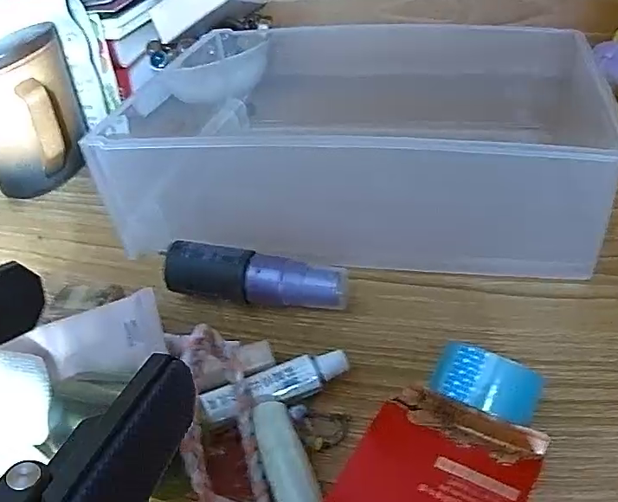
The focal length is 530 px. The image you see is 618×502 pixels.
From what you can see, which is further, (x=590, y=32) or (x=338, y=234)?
(x=590, y=32)

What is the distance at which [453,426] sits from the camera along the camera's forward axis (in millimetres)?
157

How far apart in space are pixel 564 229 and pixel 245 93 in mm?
262

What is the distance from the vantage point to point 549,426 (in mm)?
178

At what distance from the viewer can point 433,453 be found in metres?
0.15

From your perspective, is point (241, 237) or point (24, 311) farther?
point (241, 237)

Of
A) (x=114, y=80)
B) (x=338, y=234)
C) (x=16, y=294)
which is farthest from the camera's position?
(x=114, y=80)

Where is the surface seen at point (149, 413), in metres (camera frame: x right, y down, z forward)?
(-0.031, 0.030, 0.095)

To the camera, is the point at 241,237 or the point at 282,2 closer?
the point at 241,237

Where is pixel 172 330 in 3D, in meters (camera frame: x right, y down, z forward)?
(-0.067, 0.038, 0.253)

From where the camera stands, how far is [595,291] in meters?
0.22

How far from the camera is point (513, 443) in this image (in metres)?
0.15

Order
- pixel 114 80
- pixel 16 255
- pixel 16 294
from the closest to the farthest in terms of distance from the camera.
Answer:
pixel 16 294
pixel 16 255
pixel 114 80

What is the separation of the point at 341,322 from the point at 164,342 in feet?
0.26

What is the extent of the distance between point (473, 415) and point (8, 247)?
0.32m

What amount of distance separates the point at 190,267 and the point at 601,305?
0.19 metres

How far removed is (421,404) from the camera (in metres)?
0.17

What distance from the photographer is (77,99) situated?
0.41 meters

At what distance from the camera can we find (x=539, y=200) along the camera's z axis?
20.4 centimetres

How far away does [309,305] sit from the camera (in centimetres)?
24.4

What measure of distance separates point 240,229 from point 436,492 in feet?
0.53

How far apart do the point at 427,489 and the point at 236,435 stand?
0.261 ft

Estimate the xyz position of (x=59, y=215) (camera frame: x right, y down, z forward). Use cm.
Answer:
(-18.0, -2.1, 35.2)
